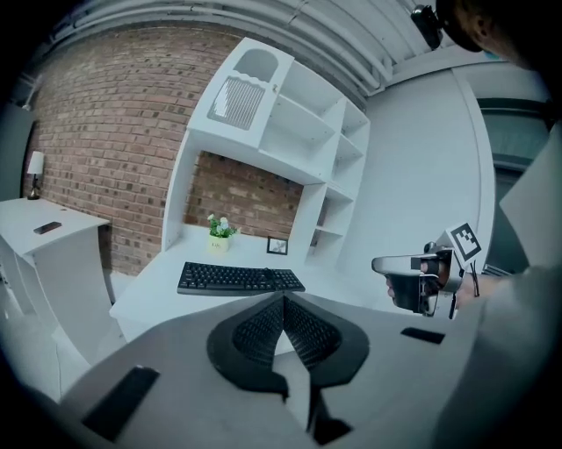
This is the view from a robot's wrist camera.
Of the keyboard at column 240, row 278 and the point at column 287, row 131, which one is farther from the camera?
point at column 287, row 131
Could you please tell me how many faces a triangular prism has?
A triangular prism has five faces.
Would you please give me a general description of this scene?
This is a wide-angle view of an indoor room with white furniture standing by a brick wall. A desk with shelves above it holds a keyboard and a small potted plant, and a lamp stands on another white surface to the left. Black gripper fingers are in the foreground, and someone on the right is holding a device with a black-and-white square marker.
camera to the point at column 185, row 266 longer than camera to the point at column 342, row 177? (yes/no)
no
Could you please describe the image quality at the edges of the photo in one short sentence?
The edges are darkened and curved, as with a fisheye lens.
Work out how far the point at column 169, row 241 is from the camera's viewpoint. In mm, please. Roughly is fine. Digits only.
502
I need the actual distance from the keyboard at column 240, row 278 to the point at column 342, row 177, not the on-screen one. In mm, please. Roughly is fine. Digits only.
961
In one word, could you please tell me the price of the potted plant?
Unknown
